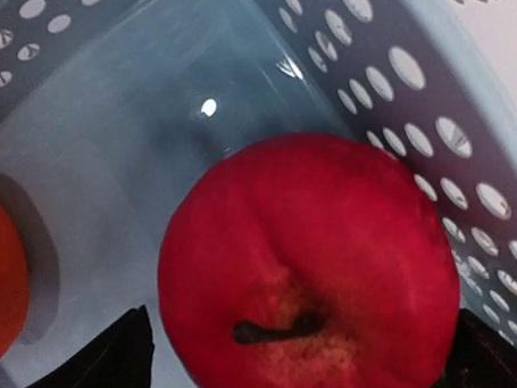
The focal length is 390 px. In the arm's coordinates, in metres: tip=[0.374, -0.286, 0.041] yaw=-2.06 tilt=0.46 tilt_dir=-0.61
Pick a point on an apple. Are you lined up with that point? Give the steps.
Apple: at (307, 256)
Spot straight below the gripper: (298, 333)
Offset right in the picture ≈ 0.001 m
Offset up in the picture ≈ 0.030 m
Picture right, in the arm's axes = (cos(yaw), sin(yaw)) = (cos(-2.06), sin(-2.06)) = (-0.470, -0.883)
Picture up, in the arm's axes = (-sin(yaw), cos(yaw)) = (0.883, -0.470)
Move = offset right × picture right + offset up × picture up = 0.001 × (-0.470, -0.883) + 0.030 × (0.883, -0.470) = (0.026, -0.015) m
Target = tip + move = (0.374, -0.286) + (0.026, -0.015) = (0.400, -0.301) m
Distance to move = √(0.026² + (-0.015)²) = 0.030 m
Lined up (within 0.02 m)? 0.030 ≥ 0.02, so no
